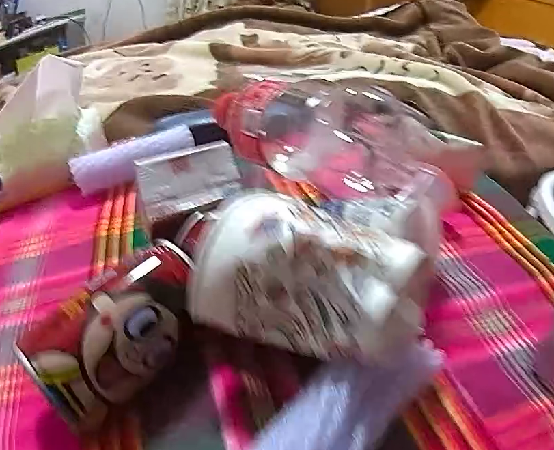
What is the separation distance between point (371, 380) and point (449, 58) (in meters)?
1.19

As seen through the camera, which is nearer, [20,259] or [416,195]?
[416,195]

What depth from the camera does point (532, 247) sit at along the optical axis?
25.9 cm

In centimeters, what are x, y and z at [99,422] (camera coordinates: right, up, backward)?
(-7.6, -7.4, -14.7)

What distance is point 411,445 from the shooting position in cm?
14.5

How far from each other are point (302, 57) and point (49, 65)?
2.500 feet

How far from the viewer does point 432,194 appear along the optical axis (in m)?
0.21

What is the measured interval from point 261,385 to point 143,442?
0.06 meters

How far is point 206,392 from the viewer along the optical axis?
6.88 inches

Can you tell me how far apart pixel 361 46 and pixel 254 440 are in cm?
130.8

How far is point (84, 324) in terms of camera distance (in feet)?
0.49

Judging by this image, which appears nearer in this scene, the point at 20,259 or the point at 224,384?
the point at 224,384

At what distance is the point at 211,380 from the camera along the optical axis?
18.0 centimetres

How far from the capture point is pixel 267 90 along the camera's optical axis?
22.7 cm

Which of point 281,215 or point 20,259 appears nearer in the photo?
point 281,215

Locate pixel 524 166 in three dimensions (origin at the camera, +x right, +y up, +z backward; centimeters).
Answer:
(45.0, 13.5, -69.0)

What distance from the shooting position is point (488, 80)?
0.93m
